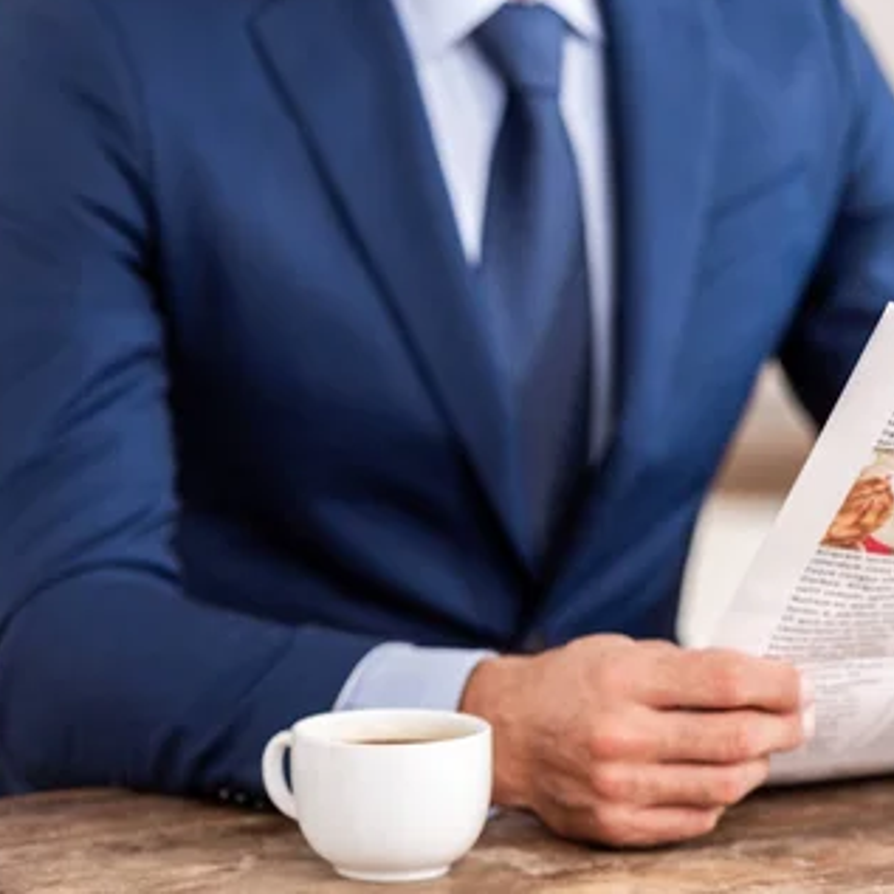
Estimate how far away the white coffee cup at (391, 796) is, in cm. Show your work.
Opposite edges: (264, 789), (491, 789)
True size ~ 7.5 cm
Size in pixels = 491 - 264 = 227 px
Focal length ~ 4310 px
Distance = focal length * true size / size in pixels = 4310 * 7.5 / 227 = 142.4 cm
